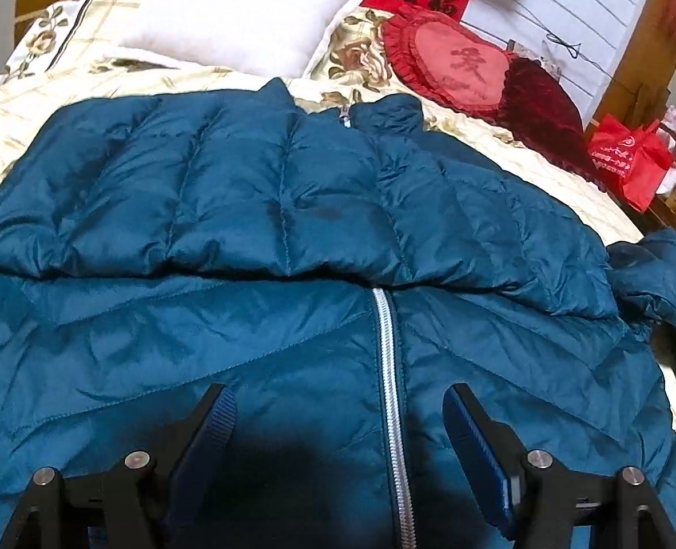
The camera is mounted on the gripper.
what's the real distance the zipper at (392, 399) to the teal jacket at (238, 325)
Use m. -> about 0.075 m
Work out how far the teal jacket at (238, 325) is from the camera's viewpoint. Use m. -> about 0.149 m
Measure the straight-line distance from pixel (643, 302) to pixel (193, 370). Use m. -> about 0.335 m
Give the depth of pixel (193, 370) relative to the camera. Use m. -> about 0.127 m
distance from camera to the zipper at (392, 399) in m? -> about 0.145 m
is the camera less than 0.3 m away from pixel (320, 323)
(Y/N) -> Y
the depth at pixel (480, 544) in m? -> about 0.099 m
